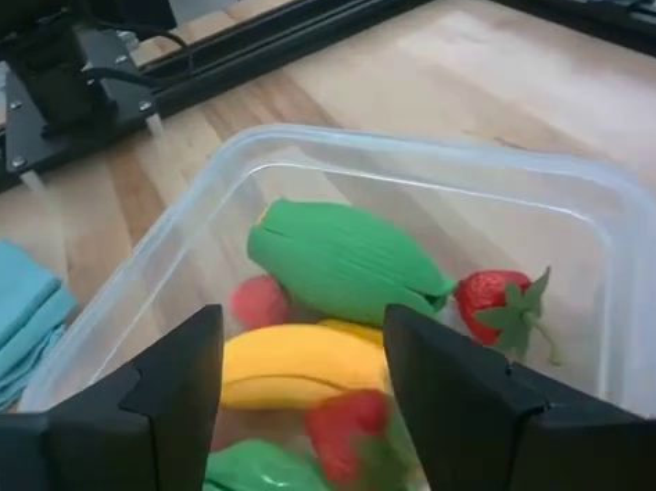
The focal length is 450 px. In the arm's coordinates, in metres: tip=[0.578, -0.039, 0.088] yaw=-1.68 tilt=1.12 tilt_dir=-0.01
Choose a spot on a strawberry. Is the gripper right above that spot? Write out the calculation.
Strawberry: at (497, 294)
Going straight down, the gripper lands at: (332, 420)
Offset right in the image ≈ 0.069 m
Offset up in the image ≈ 0.046 m
Image right, in the arm's axes = (cos(yaw), sin(yaw)) = (cos(-1.68), sin(-1.68)) = (-0.109, -0.994)
Image up, in the arm's axes = (-sin(yaw), cos(yaw)) = (0.994, -0.109)
Move = offset right × image right + offset up × image up = 0.069 × (-0.109, -0.994) + 0.046 × (0.994, -0.109) = (0.038, -0.074) m
Target = tip + move = (0.578, -0.039) + (0.038, -0.074) = (0.616, -0.113) m
Distance to move = √(0.038² + (-0.074)²) = 0.083 m
Lined up (within 0.02 m)? 0.083 ≥ 0.02, so no
